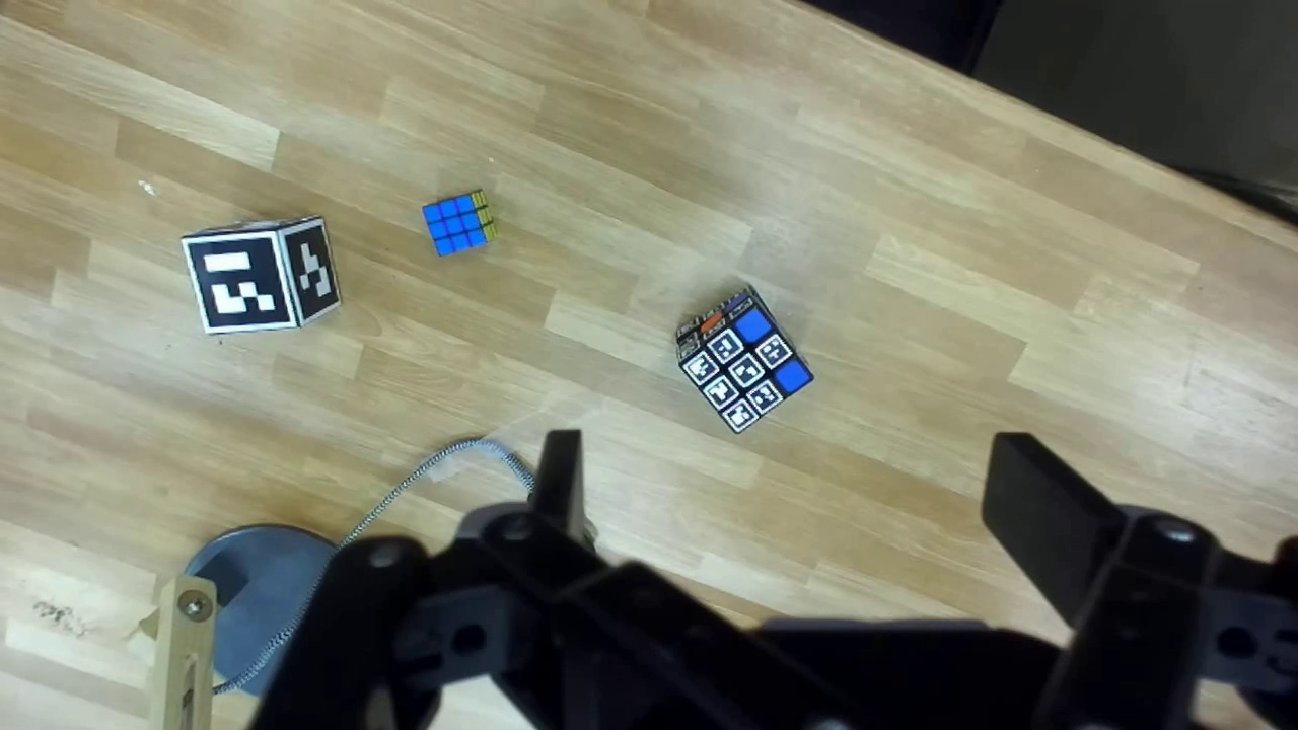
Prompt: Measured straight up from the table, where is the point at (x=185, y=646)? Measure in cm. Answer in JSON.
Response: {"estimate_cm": 9.2}

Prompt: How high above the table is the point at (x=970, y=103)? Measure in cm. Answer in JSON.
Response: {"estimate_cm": 0.0}

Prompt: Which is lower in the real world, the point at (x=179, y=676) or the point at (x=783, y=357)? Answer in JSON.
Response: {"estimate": "point at (x=783, y=357)"}

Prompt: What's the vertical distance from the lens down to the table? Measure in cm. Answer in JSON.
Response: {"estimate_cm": 44.5}

